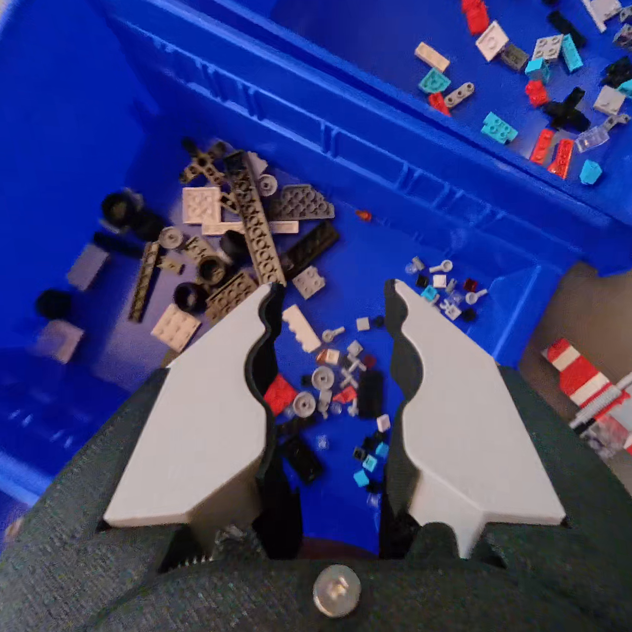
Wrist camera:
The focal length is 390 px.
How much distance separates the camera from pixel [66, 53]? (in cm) 21.0 cm
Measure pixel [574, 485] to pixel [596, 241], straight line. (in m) 0.155 m
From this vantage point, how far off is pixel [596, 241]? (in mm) 176 mm
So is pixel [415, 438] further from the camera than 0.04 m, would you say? Yes
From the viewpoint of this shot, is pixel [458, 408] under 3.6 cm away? No
